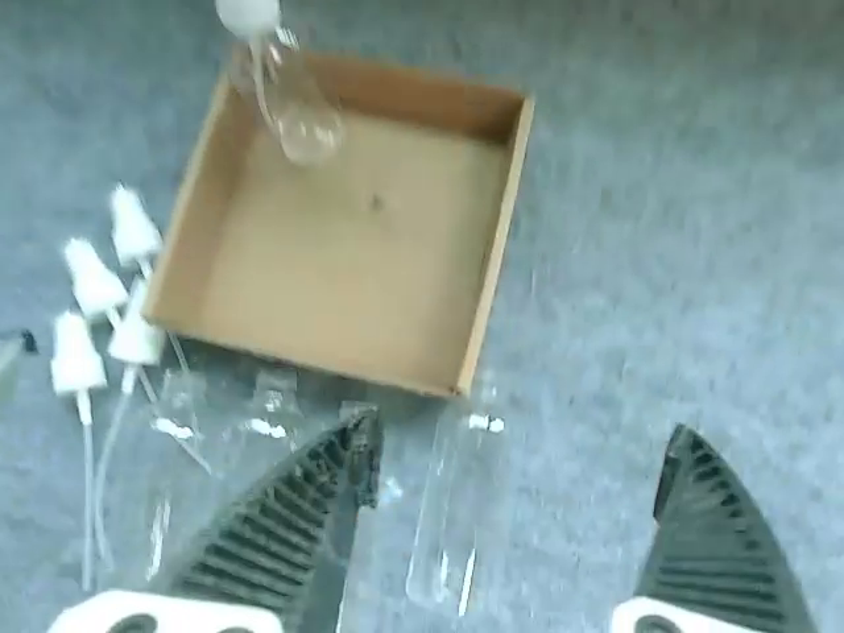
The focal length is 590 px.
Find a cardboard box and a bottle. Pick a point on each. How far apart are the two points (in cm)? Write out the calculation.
Cardboard box: pixel (356, 264), depth ≈ 30.9 cm
Bottle: pixel (271, 73), depth ≈ 24.8 cm
Gap in the image plane ≈ 7.9 cm
Depth gap = 30.9 − 24.8 = 6.1 cm
Total distance = √(gap in the image plane² + depth gap²) = √(7.9² + 6.1²) = 10.0 cm
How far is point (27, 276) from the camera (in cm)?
31.5
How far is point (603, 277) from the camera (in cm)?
30.4
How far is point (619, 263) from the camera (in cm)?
30.6
